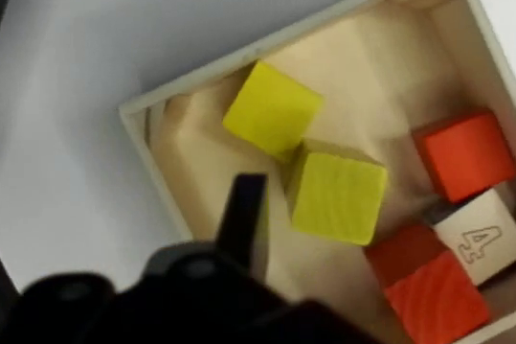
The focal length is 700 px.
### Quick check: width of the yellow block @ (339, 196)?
3.2 centimeters.

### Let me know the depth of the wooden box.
24.7 centimeters.

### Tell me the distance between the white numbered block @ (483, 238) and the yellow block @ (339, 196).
7.0 centimeters.

